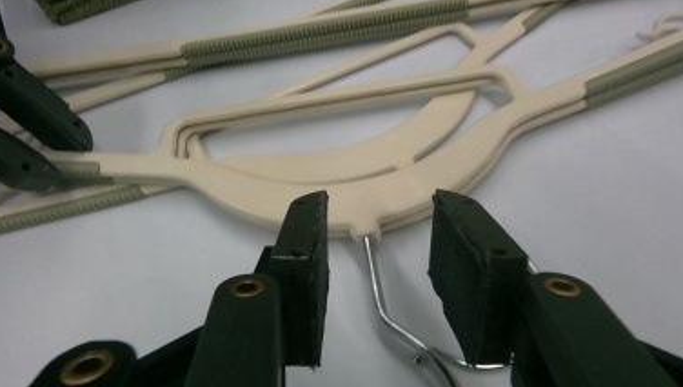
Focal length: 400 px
How far away does the spot at (540, 258) sit from the point where this was shot? (Unit: inches) Answer in JSON. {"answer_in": 5.3}
The spot at (351, 357) is how far from the camera? (Unit: inches) Answer in JSON. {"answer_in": 4.8}
Given the spot at (88, 178) and the spot at (484, 322), return the one closer to the camera. Answer in JSON. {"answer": "spot at (484, 322)"}
